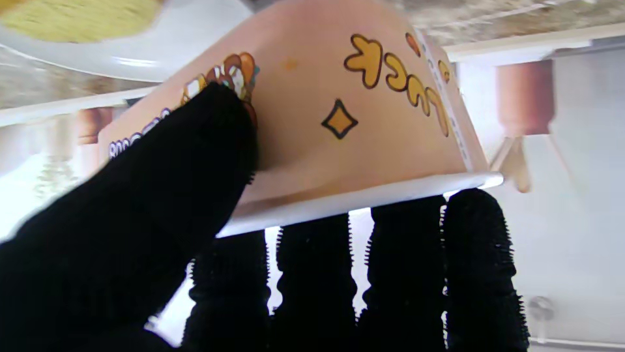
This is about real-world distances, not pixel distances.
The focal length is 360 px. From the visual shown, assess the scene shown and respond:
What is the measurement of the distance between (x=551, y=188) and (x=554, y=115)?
0.317ft

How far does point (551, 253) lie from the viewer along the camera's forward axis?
45.9 cm

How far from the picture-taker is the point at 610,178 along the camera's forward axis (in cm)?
45.1

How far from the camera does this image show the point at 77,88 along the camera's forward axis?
1.946 feet

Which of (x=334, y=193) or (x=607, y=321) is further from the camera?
(x=607, y=321)

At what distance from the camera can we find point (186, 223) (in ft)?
0.21

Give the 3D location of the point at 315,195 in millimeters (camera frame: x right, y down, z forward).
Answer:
(1, 5, 86)

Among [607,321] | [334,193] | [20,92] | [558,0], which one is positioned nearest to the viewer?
[334,193]

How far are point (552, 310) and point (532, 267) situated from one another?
5.8cm

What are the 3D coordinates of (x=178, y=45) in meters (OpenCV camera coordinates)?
(-0.144, -0.138, 0.387)

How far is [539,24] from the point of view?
1.386 ft

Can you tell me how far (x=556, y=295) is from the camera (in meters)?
0.45

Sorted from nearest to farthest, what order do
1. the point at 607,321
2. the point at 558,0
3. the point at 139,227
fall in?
1. the point at 139,227
2. the point at 558,0
3. the point at 607,321

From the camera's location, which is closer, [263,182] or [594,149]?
[263,182]

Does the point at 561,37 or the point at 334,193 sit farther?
the point at 561,37

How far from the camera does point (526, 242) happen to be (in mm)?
469

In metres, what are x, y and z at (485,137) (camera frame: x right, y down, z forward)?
(0.238, -0.051, 0.504)

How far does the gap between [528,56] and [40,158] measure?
93.4cm

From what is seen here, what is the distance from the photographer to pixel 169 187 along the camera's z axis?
0.06 meters

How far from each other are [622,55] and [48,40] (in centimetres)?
65.4

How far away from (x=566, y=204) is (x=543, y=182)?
38 millimetres

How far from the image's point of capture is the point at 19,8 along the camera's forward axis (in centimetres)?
28.9

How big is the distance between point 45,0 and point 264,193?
1.014 ft
